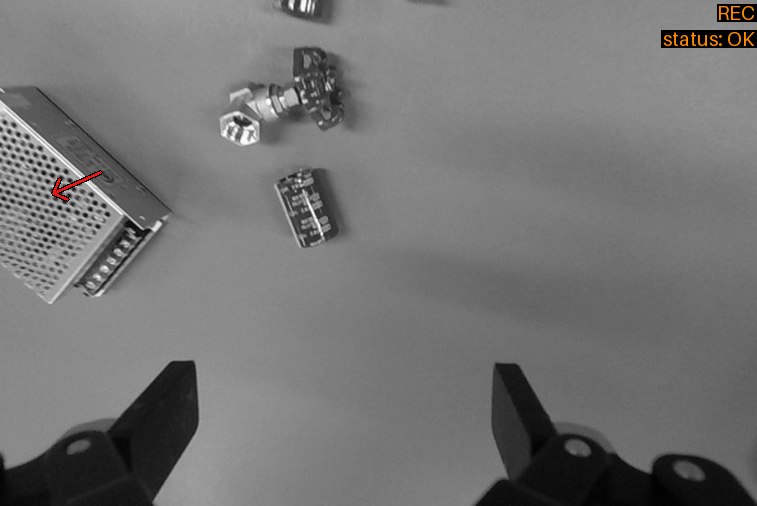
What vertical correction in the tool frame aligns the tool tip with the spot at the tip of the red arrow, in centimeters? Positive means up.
5.2
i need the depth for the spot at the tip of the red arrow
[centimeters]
33.3
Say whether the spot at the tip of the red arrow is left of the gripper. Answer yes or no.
Yes.
